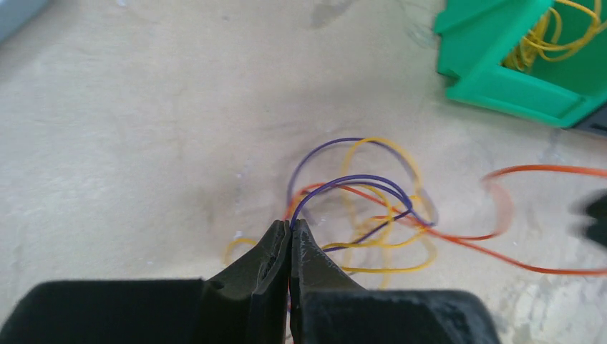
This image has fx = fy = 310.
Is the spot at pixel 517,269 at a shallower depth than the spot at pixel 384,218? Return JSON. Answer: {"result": false}
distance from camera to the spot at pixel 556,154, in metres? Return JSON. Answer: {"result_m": 0.29}
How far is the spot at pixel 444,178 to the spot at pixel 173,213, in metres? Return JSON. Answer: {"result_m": 0.19}
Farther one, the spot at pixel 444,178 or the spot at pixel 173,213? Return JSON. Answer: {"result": "spot at pixel 444,178"}
